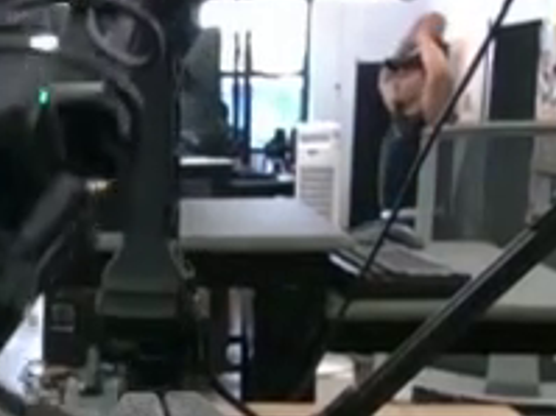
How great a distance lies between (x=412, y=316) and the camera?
3.596ft

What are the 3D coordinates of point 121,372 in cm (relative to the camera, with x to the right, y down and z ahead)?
(-13.6, 14.3, 77.4)

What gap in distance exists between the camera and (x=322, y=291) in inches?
44.03

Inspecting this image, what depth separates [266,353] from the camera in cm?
110.3

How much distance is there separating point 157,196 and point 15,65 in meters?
0.302

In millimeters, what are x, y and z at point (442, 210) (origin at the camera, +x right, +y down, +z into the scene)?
(467, 14, 2856)

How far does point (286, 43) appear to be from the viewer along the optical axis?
5.017 metres

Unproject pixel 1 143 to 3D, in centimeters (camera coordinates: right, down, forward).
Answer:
(-12.6, -3.0, 40.4)

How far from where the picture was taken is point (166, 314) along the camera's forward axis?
719 millimetres

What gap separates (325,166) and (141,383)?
2.779 m

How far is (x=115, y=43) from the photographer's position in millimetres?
584

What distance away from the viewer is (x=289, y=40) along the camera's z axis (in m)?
5.021

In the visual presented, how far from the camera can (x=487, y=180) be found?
109.81 inches

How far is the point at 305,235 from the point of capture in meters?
1.116
